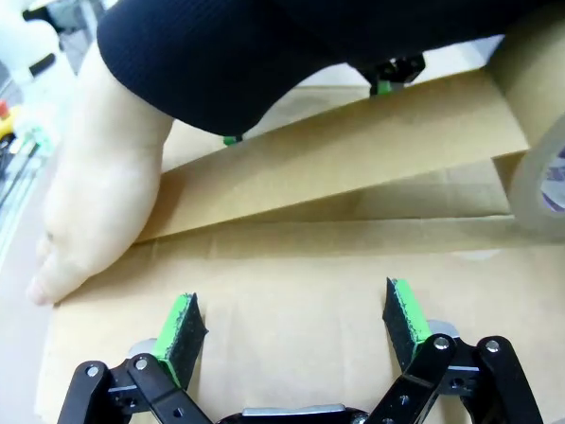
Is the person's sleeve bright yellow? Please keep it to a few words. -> No, it's dark.
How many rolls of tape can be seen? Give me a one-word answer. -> One
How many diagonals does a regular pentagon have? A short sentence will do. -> A regular pentagon has five diagonals.
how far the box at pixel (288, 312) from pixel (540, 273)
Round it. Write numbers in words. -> Fourteen centimetres.
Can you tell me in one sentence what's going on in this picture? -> A person in a dark sleeve is stretching brown packing tape from a roll over a cardboard surface, with black and green gripper fingers in the foreground.
